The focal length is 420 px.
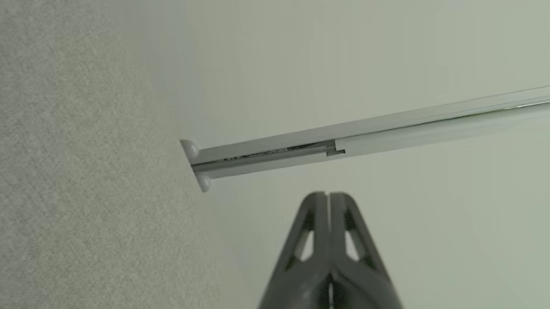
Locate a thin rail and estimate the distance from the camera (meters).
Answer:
[519, 104], 0.597 meters

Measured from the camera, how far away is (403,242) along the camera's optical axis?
82.9 centimetres

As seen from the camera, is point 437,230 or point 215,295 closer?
point 215,295

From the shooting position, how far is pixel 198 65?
70.5 cm

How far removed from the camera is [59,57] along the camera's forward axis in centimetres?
25.8

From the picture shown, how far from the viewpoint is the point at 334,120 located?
72.7 cm

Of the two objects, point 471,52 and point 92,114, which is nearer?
point 92,114

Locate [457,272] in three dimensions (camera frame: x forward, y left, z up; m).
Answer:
(0.843, -0.377, -0.247)

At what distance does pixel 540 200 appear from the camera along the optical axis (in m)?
0.728

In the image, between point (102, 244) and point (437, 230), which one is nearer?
point (102, 244)

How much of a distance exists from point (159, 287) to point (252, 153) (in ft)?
1.187

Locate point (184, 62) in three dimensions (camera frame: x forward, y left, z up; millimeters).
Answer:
(705, 144, 148)

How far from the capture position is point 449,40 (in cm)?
62.4

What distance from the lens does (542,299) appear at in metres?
0.840

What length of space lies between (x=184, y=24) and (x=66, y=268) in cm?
51.6

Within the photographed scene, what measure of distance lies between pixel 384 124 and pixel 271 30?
0.228m

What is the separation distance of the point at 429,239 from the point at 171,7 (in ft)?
2.052

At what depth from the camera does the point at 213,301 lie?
39.4cm
